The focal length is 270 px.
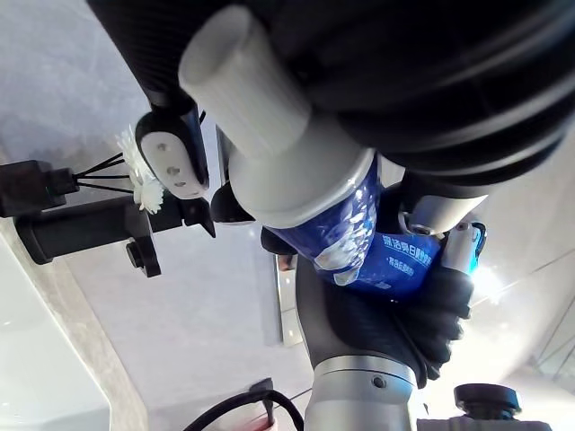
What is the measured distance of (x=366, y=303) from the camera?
13.0 cm

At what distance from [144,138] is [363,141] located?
2.77 inches

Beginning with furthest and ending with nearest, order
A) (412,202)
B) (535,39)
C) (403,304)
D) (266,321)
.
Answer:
(266,321) → (403,304) → (412,202) → (535,39)

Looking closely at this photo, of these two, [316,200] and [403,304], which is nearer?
[316,200]

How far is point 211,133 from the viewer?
0.345 metres

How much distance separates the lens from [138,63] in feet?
0.218

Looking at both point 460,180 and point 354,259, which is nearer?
point 460,180

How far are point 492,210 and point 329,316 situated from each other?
2.791ft

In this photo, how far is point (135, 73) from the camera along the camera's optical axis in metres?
0.072

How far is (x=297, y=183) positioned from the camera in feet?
0.228

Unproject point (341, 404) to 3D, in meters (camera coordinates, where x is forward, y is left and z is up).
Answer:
(0.105, -0.018, -0.070)

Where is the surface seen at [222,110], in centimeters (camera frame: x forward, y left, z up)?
(6.0, 1.6, 2.5)

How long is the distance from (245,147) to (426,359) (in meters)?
0.115

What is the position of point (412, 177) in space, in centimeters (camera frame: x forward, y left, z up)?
(9.1, -4.0, 1.5)

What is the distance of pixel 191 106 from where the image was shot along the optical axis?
85 millimetres

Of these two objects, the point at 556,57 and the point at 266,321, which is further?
the point at 266,321

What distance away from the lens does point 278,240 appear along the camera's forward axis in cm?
13.6

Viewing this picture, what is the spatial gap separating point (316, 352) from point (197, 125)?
0.344 ft

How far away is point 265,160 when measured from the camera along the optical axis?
2.80 inches

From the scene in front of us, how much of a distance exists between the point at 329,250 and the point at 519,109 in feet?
0.187

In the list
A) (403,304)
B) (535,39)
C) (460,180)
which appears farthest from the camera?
(403,304)

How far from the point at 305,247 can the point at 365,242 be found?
0.025 meters

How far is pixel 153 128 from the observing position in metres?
0.085
